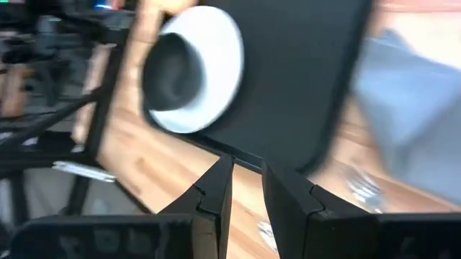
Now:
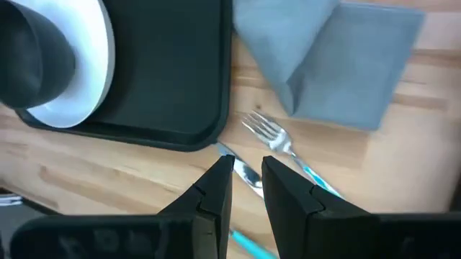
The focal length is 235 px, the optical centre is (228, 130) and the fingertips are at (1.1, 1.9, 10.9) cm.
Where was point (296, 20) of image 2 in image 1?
[421, 97]
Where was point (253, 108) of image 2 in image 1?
[352, 160]
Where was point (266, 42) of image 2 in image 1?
[383, 109]
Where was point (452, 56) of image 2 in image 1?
out of view
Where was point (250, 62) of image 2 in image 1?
[359, 122]
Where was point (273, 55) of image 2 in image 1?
[388, 120]
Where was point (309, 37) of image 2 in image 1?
[432, 110]
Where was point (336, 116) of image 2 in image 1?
[441, 189]
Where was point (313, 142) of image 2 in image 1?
[408, 208]
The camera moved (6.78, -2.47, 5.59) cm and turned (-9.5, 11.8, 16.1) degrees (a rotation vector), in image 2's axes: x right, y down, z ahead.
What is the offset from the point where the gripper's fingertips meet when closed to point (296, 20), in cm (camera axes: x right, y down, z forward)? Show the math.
Same point in image 1: (421, 97)
Lens distortion: small
Corrected for the turn = (421, 97) rotated by (9.5, -11.8, -16.1) degrees = (339, 21)
Parallax in x = 339 − 296 = 43 px
Pixels from centre = 339 − 228 = 111 px
Depth = (focal length × move right − pixels from centre × move ahead) ÷ parallax = (235 × 6.78 − 111 × 5.59) ÷ 43 = (1593.3 − 620.49) ÷ 43 = 972.81 ÷ 43 = 22.6 cm
Right of the camera = (x − centre x) × depth ÷ focal length = (296 − 228) × 22.6 ÷ 235 = 6.5 cm
Down from the camera = (y − centre y) × depth ÷ focal length = (20 − 130) × 22.6 ÷ 235 = -10.6 cm
From the fingertips = (right, down, depth) − fingertips = (6.5, -10.6, 22.6) − (1.1, 1.9, 10.9) = (5.4, -12.5, 11.7) cm
Between the fingers? no
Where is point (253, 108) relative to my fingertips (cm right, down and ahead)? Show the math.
Same point in image 1: (352, 160)
Lens distortion: small
Corrected for the turn = (352, 160) rotated by (9.5, -11.8, -16.1) degrees = (294, 94)
Parallax in x = 294 − 253 = 41 px
Pixels from centre = 294 − 228 = 66 px
Depth = (focal length × move right − pixels from centre × move ahead) ÷ parallax = (235 × 6.78 − 66 × 5.59) ÷ 41 = (1593.3 − 368.94) ÷ 41 = 1224.36 ÷ 41 = 29.9 cm
Right of the camera = (x − centre x) × depth ÷ focal length = (253 − 228) × 29.9 ÷ 235 = 3.2 cm
Down from the camera = (y − centre y) × depth ÷ focal length = (108 − 130) × 29.9 ÷ 235 = -2.8 cm
From the fingertips = (right, down, depth) − fingertips = (3.2, -2.8, 29.9) − (1.1, 1.9, 10.9) = (2.1, -4.7, 19.0) cm
Between the fingers? no
